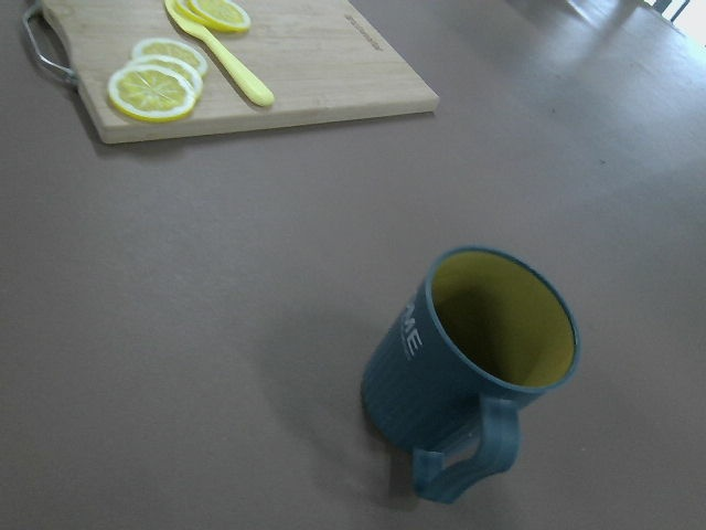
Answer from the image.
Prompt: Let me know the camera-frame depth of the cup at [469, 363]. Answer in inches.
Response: roughly 8.5 in

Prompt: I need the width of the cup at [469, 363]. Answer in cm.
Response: roughly 7.5 cm

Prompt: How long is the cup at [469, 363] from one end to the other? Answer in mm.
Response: roughly 116 mm

